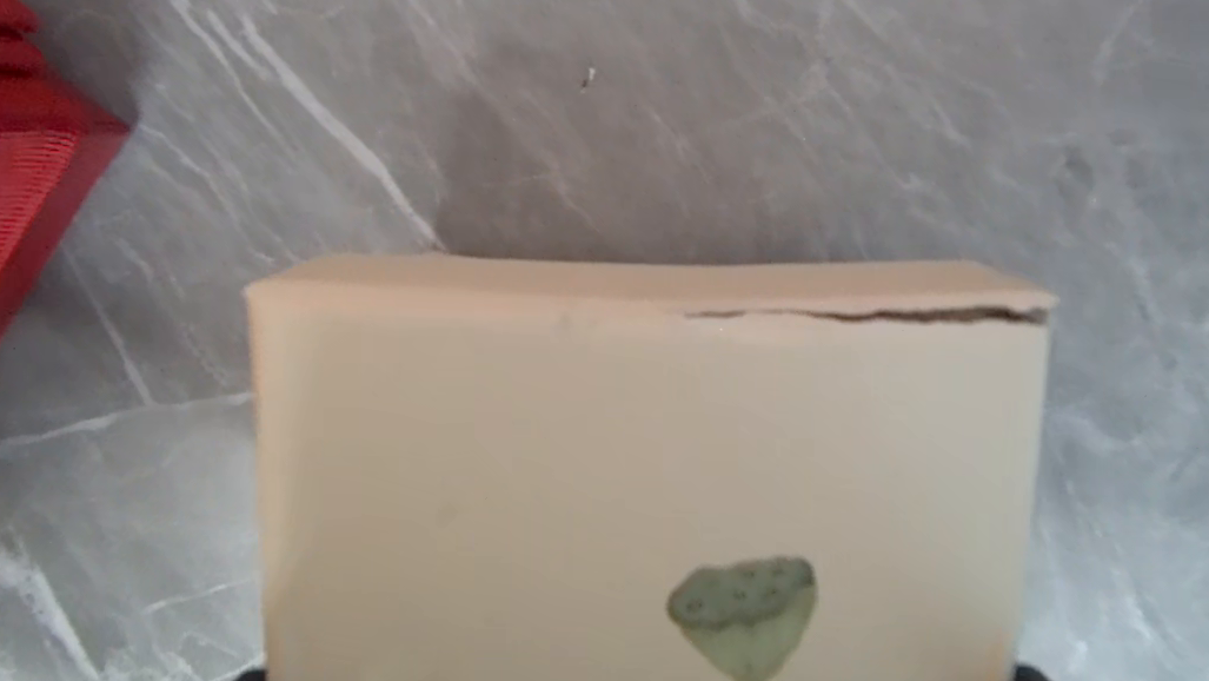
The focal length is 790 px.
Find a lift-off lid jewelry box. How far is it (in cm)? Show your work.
Pixel: (636, 504)
Opposite edges: (263, 620), (1018, 620)
Size in pixels = 1018 - 263 = 755 px
Real size ≈ 8.4 cm
Distance from the camera = focal length * real size / size in pixels = 790 * 8.4 / 755 = 8.8 cm
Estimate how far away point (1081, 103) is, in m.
0.133
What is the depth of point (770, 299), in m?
0.086
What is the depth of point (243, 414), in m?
0.143
